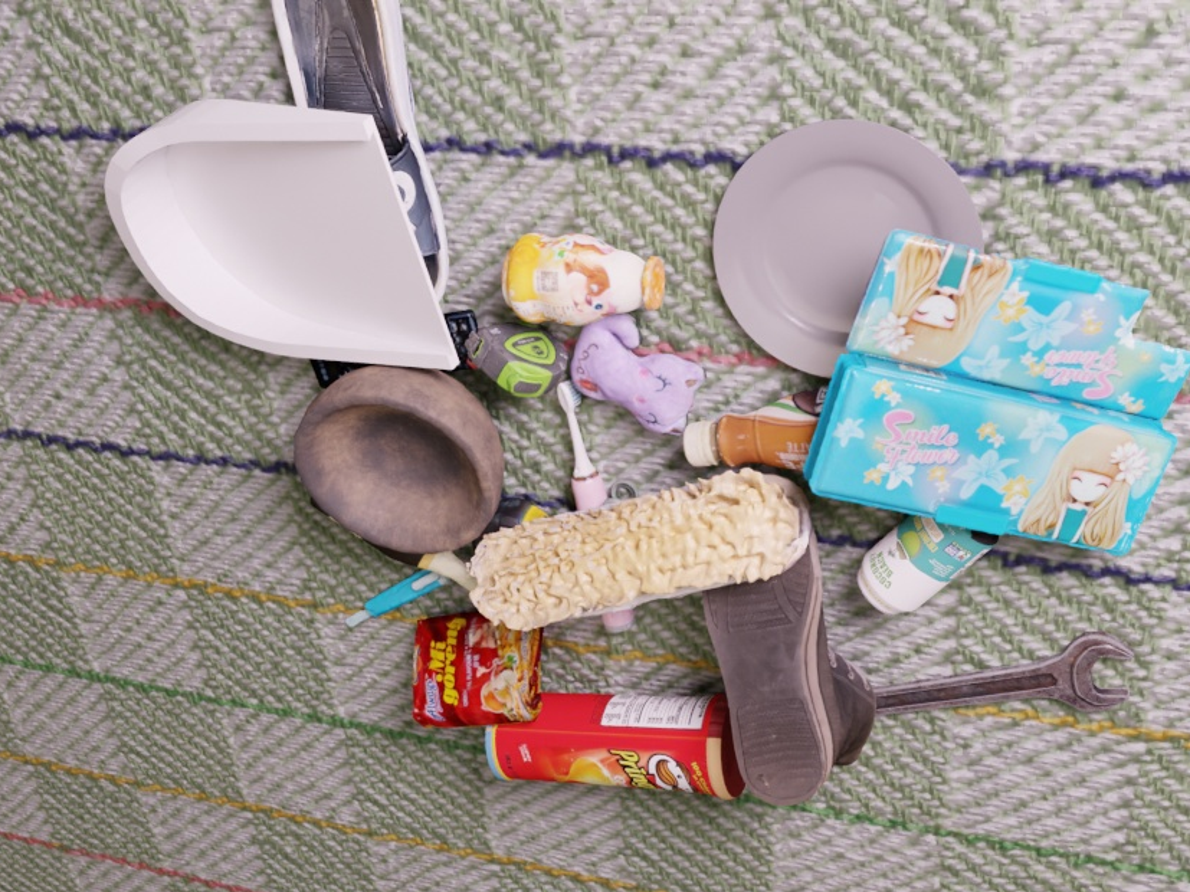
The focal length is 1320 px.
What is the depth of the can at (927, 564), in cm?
94.8
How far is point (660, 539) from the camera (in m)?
0.947
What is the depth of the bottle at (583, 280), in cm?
91.6
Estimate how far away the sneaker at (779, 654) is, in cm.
100.9
